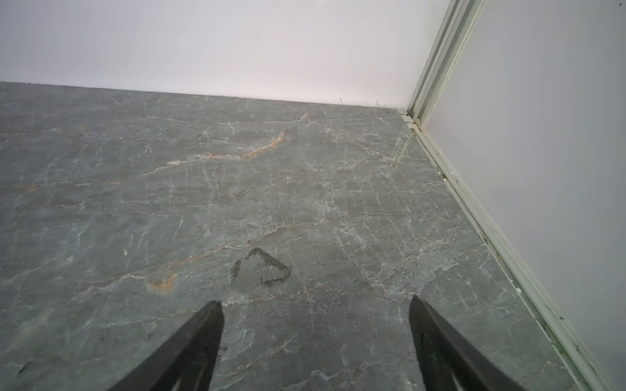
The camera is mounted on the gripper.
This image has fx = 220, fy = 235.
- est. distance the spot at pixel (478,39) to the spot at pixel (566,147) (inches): 7.9
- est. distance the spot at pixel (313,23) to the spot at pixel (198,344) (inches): 16.0
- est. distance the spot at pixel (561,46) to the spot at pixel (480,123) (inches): 4.3
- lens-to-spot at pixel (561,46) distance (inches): 9.3
